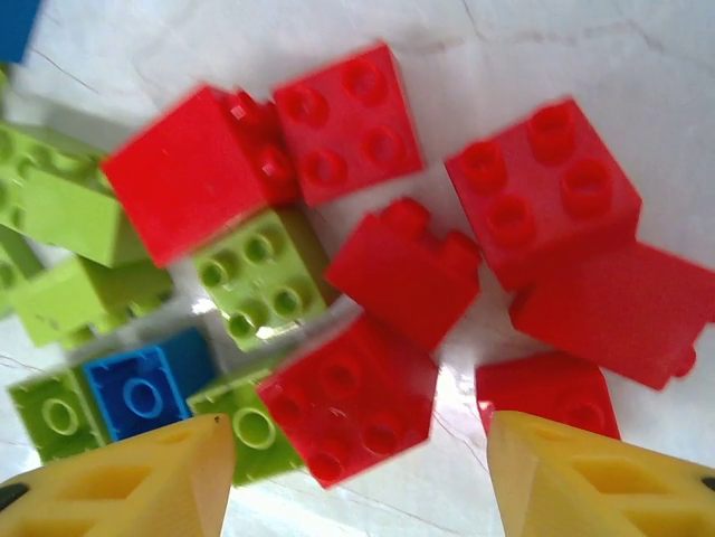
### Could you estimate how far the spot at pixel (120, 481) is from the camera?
Around 71 mm

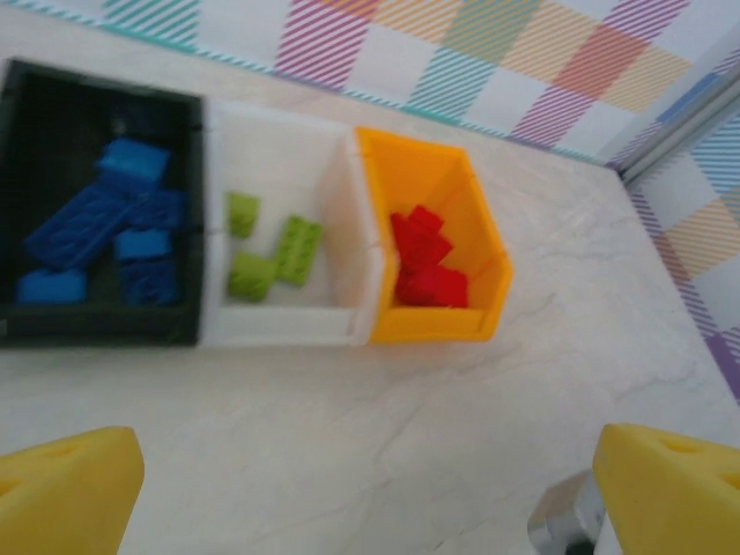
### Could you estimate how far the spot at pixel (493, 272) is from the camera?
Around 388 mm

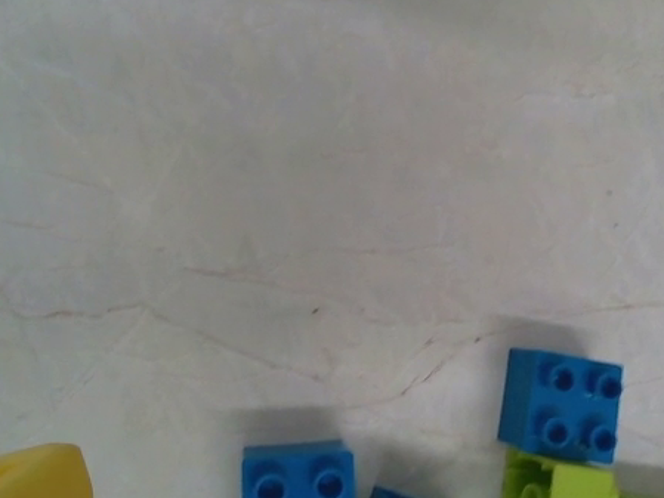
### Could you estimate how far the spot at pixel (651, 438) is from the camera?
Around 198 mm

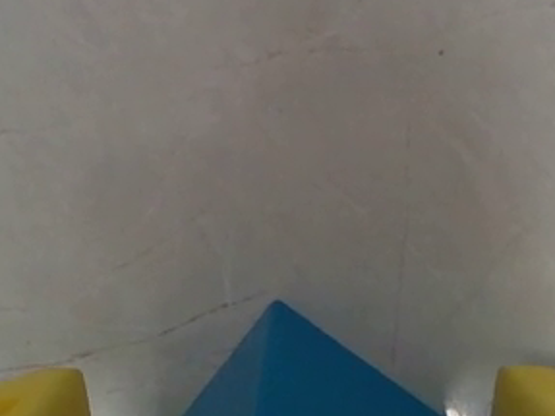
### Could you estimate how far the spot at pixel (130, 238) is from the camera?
Around 110 mm

